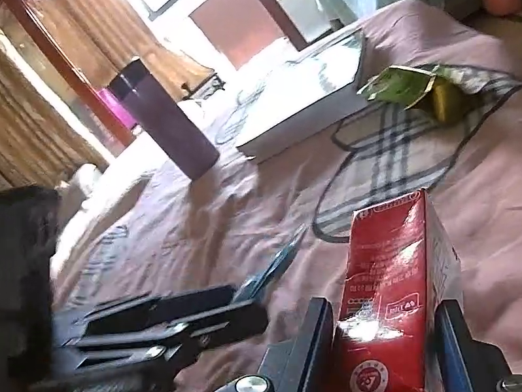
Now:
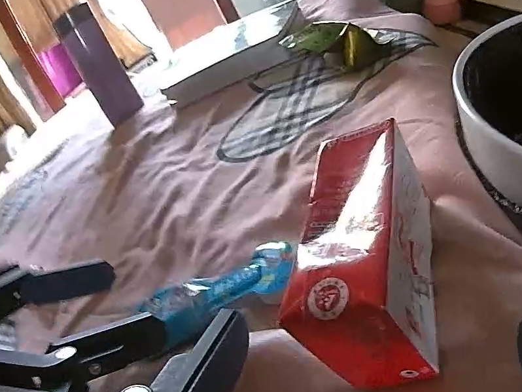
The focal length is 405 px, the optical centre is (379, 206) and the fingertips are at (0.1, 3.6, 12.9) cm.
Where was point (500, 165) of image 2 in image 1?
out of view
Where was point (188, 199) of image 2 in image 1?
[291, 288]
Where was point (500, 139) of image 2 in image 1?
out of view
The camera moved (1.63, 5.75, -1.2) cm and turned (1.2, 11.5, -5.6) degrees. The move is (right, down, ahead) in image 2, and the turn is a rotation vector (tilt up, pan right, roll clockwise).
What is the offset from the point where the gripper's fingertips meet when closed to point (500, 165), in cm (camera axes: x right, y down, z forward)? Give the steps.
Same point in image 1: out of view, so can't triangulate
Depth ≈ 15.3 cm
Right of the camera = (x − centre x) × depth ÷ focal length = (500 − 379) × 15.3 ÷ 405 = 4.6 cm
Down from the camera = (y − centre y) × depth ÷ focal length = (165 − 206) × 15.3 ÷ 405 = -1.5 cm
From the fingertips = (right, down, depth) − fingertips = (4.6, -1.5, 15.3) − (0.1, 3.6, 12.9) = (4.5, -5.1, 2.4) cm
Between the fingers? no
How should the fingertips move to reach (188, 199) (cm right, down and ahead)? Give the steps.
Same point in image 1: (291, 288)
Lens distortion: large, but it mostly cancels out here
Corrected for the turn = (291, 288) rotated by (-1.2, -11.5, 5.6) degrees = (191, 289)
Parallax in y = 289 − 199 = 90 px
Pixels from centre = 289 − 206 = 83 px
Depth = (focal length × move down − pixels from centre × move ahead) ÷ parallax = (405 × 5.75 − 83 × (-1.2)) ÷ 90 = (2328.75 − (-99.6)) ÷ 90 = 2428.35 ÷ 90 = 27.0 cm
Right of the camera ≈ -13.9 cm
Down from the camera ≈ -0.5 cm
From the fingertips = (right, down, depth) − fingertips = (-13.9, -0.5, 27.0) − (0.1, 3.6, 12.9) = (-14.0, -4.1, 14.1) cm
Between the fingers? no
